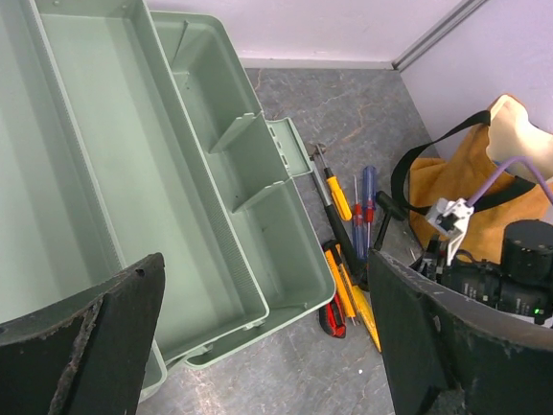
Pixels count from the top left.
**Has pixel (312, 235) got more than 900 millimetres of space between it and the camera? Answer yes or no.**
no

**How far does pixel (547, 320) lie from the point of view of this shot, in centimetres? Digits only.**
42.4

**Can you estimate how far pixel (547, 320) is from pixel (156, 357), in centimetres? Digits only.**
42.9

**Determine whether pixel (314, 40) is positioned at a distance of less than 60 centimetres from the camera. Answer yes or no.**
no

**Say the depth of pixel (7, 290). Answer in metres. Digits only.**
0.239

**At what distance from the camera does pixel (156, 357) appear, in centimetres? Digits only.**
23.1

